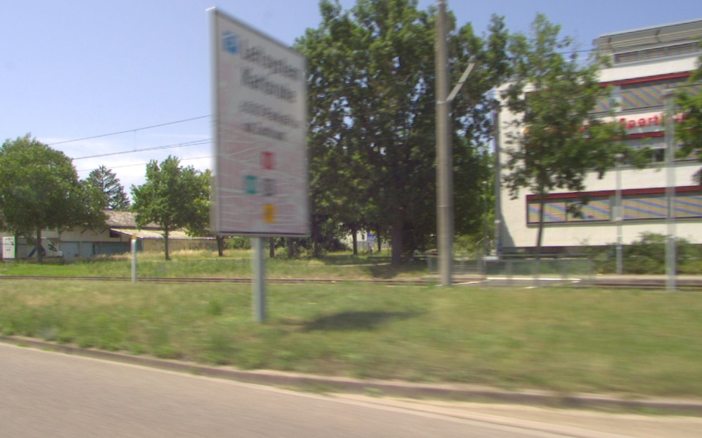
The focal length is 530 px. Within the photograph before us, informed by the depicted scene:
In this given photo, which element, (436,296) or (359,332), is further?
(436,296)

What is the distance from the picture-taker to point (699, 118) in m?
22.7

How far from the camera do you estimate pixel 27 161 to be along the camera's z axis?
4739 cm

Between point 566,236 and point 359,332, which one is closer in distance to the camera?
point 359,332

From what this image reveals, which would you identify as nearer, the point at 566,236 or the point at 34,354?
the point at 34,354

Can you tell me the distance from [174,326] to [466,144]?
91.0 ft

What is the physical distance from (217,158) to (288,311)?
3.27 metres

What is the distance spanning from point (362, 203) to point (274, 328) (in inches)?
836

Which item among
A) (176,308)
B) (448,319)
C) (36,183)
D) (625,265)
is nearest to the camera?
(448,319)

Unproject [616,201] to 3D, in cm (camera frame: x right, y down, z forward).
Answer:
(1600, -98, 3343)

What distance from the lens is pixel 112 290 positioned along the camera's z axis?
1357 cm

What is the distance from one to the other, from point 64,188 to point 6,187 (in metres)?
4.71

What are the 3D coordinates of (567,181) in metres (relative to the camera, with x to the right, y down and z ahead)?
(10.06, -1.66, 25.65)

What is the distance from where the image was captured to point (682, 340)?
7.25m

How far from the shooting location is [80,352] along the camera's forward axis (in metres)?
7.66

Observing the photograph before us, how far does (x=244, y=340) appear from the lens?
7.04 m

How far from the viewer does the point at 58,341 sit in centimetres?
793

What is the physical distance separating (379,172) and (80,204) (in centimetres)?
3477

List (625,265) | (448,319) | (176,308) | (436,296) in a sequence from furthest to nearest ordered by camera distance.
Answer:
(625,265) → (436,296) → (176,308) → (448,319)

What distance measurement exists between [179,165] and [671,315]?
166 ft

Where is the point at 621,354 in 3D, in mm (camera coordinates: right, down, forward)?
(3144, 1528, 6318)

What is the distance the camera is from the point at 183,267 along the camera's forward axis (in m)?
27.9

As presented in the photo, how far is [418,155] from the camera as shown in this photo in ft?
81.1
